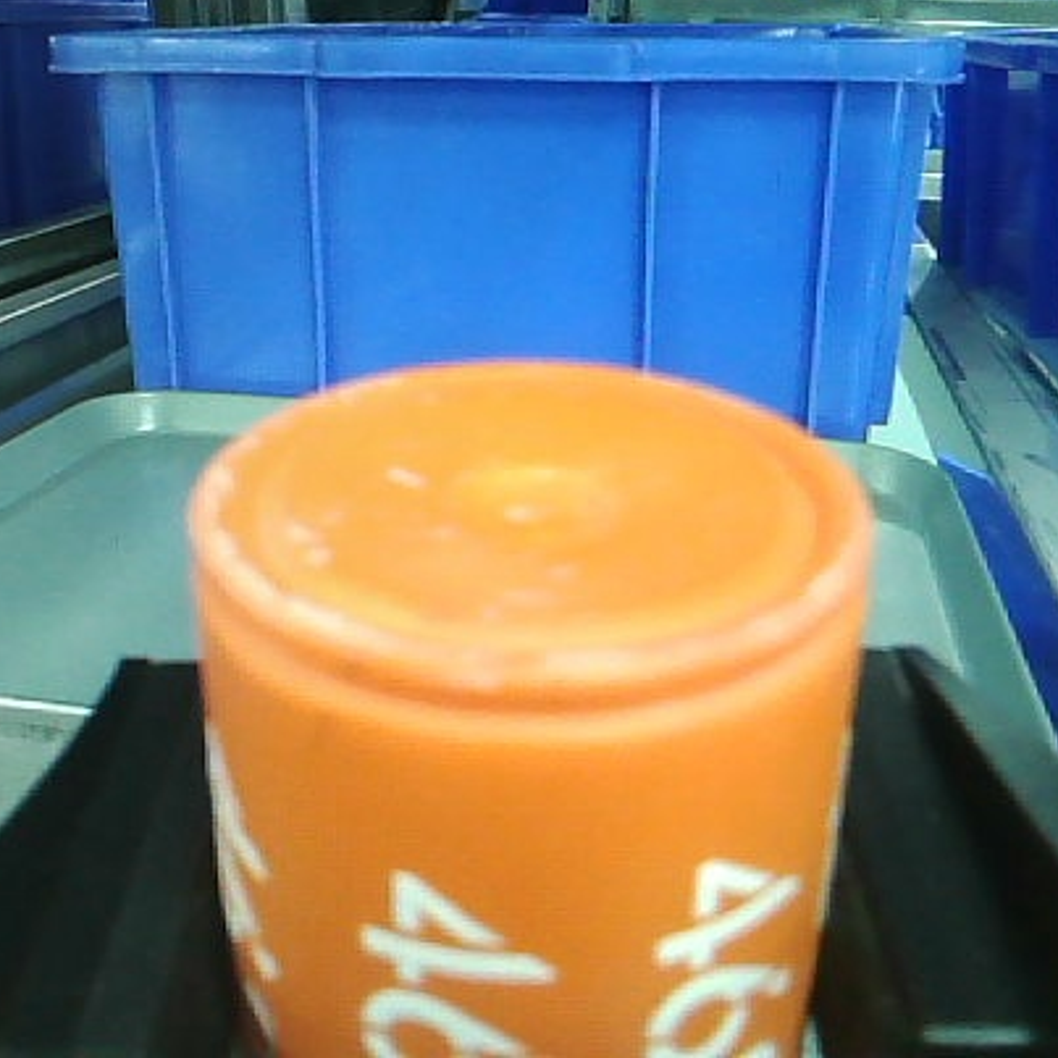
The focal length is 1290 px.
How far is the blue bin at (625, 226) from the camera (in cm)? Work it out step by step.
Real span ≈ 32.0 cm
Opposite edges: (112, 205), (910, 238)
Apparent span = √((910 − 112)² + (238 − 205)²) = 799 px
Distance from the camera = focal length × real span ÷ apparent span = 1290 × 32.0 ÷ 799 = 51.7 cm
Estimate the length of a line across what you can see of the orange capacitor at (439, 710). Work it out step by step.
Real span ≈ 3.9 cm
Opposite edges: (206, 710), (854, 710)
Apparent span = 854 − 206 = 648 px
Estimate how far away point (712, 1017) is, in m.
0.076
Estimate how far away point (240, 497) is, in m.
0.084
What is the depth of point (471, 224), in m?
0.515
